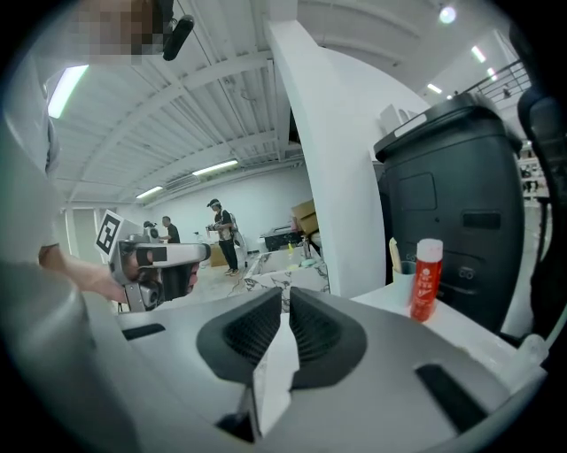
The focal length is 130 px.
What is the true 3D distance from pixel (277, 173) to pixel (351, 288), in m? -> 3.83 metres
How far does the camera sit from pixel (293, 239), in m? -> 1.68 metres
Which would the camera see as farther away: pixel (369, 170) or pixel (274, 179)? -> pixel (274, 179)
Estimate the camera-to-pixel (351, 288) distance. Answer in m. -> 0.51 metres
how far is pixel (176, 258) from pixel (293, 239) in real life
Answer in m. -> 1.57 metres
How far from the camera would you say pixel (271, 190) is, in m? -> 3.89 metres
